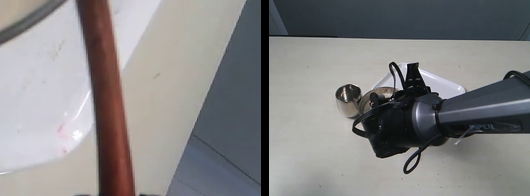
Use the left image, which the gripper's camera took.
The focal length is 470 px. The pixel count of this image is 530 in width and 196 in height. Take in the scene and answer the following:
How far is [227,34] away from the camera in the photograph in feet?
1.799

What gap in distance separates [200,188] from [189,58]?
72.2cm

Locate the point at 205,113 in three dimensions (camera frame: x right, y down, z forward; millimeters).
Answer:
(166, 34, 1038)

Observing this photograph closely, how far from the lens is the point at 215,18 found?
472mm

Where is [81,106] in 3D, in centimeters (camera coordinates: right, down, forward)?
(-3.3, 0.6, 31.6)

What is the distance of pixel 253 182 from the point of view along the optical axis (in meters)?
1.045

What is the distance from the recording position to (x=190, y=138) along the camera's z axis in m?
1.096

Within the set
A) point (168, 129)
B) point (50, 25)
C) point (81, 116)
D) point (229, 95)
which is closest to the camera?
point (50, 25)

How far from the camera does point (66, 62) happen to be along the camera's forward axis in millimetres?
271

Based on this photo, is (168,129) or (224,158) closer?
(168,129)

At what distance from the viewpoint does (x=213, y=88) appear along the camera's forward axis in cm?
98.7

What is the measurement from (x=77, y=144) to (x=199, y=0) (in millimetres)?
170

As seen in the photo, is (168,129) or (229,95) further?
(229,95)

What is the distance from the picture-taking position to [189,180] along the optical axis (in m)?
1.147

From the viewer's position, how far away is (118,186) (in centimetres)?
10.2

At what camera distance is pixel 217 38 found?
51.9cm

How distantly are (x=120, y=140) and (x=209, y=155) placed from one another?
1.012 metres

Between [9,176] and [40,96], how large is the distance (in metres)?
0.060

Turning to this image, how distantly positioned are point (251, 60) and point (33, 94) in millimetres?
702

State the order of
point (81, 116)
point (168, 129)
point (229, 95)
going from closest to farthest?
point (81, 116)
point (168, 129)
point (229, 95)

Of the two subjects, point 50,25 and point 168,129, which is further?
point 168,129

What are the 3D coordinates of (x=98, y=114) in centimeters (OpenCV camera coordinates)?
(-0.7, 0.4, 10.2)

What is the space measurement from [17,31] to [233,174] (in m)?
1.007
